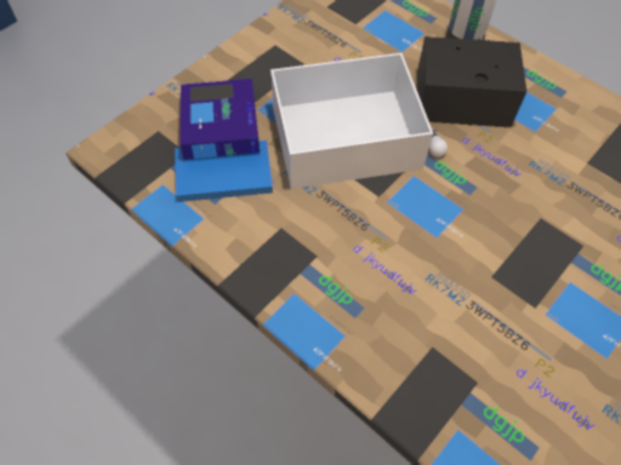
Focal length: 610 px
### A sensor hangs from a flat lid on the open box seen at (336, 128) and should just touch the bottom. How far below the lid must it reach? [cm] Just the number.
7

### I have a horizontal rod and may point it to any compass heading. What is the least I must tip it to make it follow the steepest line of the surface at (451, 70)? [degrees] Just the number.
0

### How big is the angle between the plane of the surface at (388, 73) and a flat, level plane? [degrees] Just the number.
90

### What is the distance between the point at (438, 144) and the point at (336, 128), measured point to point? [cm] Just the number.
13

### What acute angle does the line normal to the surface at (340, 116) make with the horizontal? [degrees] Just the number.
90

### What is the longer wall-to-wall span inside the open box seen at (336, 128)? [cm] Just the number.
16

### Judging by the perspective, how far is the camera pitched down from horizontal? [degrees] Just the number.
59

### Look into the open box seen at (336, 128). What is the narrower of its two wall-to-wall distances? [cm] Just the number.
13

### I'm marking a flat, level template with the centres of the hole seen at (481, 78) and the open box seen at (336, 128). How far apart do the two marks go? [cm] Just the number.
17

